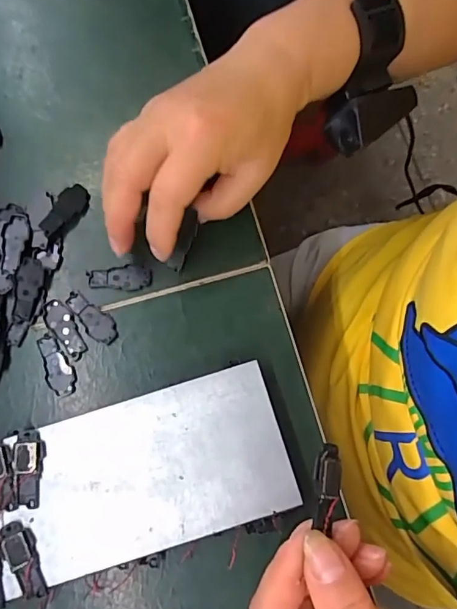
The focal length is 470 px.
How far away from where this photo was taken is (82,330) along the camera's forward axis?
11.16 inches

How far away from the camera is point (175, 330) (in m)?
0.284

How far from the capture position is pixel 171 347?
282 mm

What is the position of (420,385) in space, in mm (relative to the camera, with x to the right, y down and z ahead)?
(110, 47, 268)

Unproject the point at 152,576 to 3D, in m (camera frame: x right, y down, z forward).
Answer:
(-0.041, 0.148, 0.252)

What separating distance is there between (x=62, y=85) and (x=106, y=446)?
247mm

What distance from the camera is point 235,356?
0.280m

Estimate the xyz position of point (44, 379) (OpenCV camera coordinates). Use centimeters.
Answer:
(-11.0, 4.5, 27.8)

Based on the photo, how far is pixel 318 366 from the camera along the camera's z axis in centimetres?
39.2

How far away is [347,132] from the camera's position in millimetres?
296

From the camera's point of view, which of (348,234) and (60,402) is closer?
(60,402)

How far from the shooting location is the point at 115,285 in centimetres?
29.0

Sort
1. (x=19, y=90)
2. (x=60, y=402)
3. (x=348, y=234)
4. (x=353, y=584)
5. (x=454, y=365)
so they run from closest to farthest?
1. (x=353, y=584)
2. (x=454, y=365)
3. (x=60, y=402)
4. (x=19, y=90)
5. (x=348, y=234)

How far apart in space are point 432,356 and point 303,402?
75mm

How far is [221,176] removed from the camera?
0.264 m

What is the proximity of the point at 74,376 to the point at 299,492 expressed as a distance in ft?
0.473

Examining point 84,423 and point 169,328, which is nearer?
point 84,423

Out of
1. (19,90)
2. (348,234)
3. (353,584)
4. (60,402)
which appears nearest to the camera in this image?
(353,584)

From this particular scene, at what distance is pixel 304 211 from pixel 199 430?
0.956 metres

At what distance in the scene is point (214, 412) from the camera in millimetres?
256

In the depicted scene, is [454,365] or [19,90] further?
[19,90]

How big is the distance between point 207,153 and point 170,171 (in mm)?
21

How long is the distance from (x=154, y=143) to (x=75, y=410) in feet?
0.514
